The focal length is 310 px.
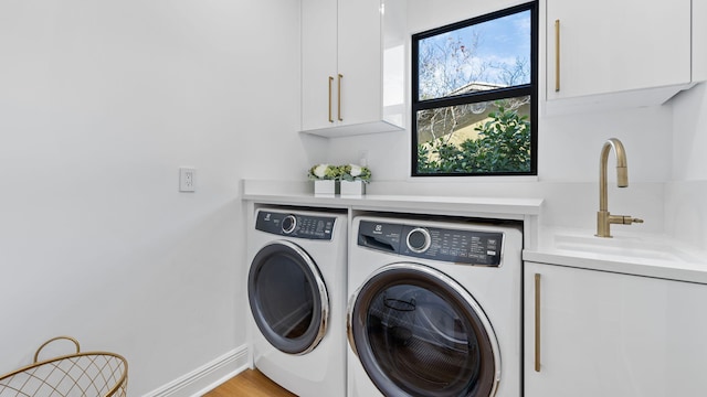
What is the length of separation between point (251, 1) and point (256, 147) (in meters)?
0.86

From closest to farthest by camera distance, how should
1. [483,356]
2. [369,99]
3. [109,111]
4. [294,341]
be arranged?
[483,356]
[109,111]
[294,341]
[369,99]

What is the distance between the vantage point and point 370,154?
2250 mm

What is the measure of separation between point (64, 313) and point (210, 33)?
1441mm

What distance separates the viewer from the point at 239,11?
5.92 feet

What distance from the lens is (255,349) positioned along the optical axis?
70.7 inches

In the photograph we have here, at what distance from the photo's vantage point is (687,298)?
0.83 m

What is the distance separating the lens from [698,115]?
1.14 metres

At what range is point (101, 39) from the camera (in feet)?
4.17

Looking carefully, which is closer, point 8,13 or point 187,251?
point 8,13

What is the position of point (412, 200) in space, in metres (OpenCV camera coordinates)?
(0.25, 0.01, 1.34)

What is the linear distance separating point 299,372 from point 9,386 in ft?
3.44

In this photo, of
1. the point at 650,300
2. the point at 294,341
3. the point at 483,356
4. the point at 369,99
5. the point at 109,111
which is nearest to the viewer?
the point at 650,300

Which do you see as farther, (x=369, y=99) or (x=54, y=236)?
(x=369, y=99)

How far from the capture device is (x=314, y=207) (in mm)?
1697

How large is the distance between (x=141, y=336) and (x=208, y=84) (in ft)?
4.16

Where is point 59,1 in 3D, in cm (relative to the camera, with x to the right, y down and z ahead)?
(-109, -73, 116)

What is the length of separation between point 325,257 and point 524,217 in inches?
32.5

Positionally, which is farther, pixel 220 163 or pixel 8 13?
pixel 220 163

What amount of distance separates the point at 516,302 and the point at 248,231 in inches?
56.8

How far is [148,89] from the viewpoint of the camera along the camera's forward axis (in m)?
1.42

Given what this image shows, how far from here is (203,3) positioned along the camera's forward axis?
5.37 feet

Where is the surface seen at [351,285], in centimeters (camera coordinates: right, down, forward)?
(-1, 38, 137)
